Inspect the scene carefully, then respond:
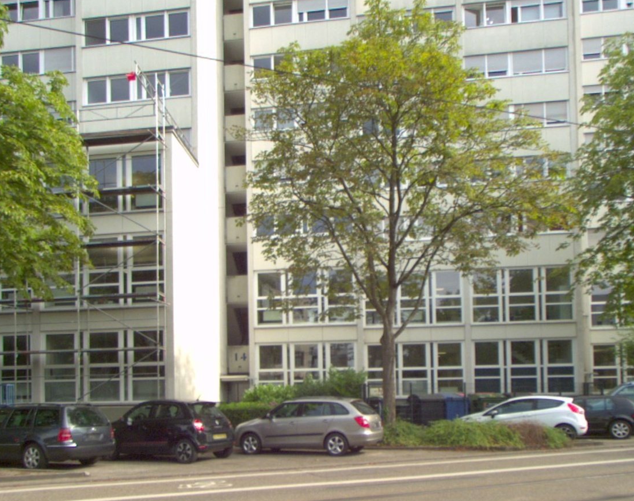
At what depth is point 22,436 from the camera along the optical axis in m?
10.4

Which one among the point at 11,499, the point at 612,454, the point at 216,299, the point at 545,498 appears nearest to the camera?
the point at 11,499

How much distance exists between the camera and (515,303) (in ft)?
89.8

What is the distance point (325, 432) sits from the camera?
13.1 m

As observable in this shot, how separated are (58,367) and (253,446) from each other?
1064 cm

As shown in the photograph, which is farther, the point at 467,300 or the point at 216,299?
the point at 467,300

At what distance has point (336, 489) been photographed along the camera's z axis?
1011 cm

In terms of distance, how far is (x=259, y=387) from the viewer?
2380cm

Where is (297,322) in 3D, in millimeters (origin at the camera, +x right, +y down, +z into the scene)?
(-992, 3605, 26163)

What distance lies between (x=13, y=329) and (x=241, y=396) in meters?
11.1

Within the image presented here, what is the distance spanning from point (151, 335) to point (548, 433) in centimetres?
1570

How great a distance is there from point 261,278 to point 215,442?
17.5 metres

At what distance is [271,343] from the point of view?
85.9 ft

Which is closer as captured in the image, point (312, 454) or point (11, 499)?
point (11, 499)

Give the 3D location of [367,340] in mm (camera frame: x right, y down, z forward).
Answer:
(2618, 4727, 27376)

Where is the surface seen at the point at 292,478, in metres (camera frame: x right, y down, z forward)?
(-0.49, 4.49, 9.72)

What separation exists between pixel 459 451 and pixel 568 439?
3591 millimetres

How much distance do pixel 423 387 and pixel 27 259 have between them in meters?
21.5

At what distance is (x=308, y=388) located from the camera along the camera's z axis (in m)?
19.5

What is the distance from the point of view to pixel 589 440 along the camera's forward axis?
1443 centimetres

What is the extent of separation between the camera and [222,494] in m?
7.96

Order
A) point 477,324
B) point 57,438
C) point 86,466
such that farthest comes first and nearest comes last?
point 477,324 → point 86,466 → point 57,438

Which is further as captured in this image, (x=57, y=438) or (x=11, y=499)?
(x=57, y=438)
